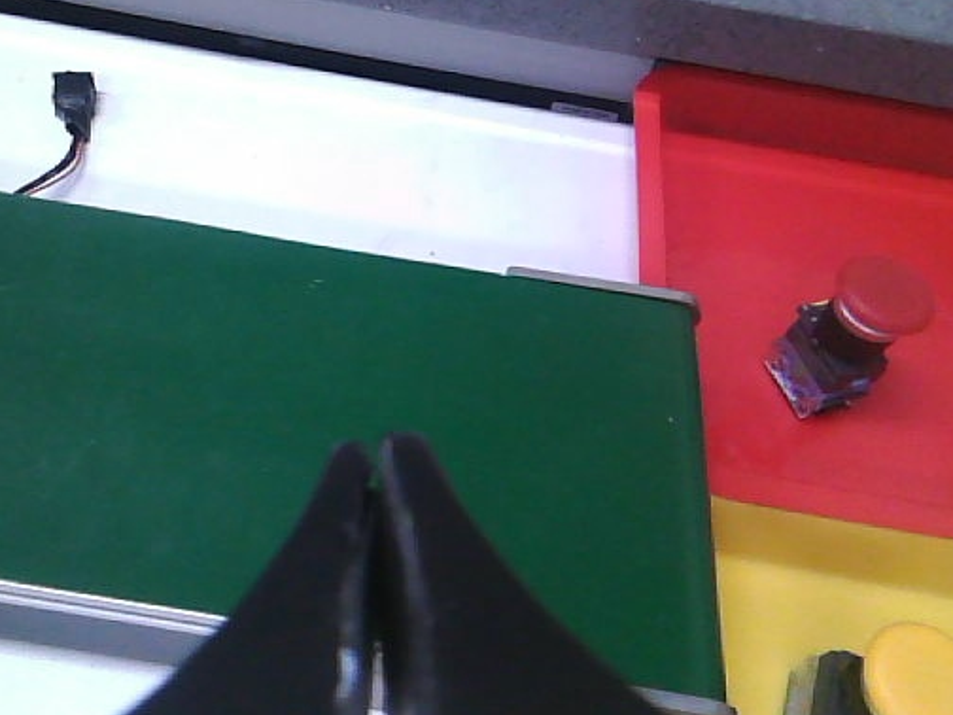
The sideways correction needed to align the end effector with the red tray near (759, 394) is 6.8 in right.
In this image, the red button near (853, 322) sits on the gripper's right.
For the fingers to line up with the green belt near (154, 373), the hand should shift 3.3 in left.
In the pointing direction, the distance still to close between the jaws and the green belt near (154, 373) is 7.9 in.
Measured along the approach axis, the fingertips are short of the red tray near (759, 394) by 11.2 in.
